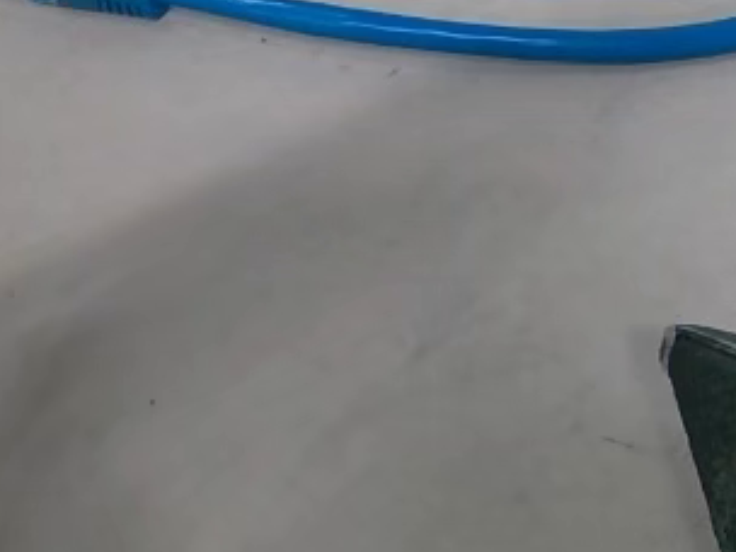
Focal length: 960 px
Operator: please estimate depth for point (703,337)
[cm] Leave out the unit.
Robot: 9.9
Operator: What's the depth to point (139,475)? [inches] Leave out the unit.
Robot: 4.1
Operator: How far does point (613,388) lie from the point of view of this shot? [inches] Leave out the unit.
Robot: 4.4
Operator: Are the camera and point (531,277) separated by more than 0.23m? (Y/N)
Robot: N
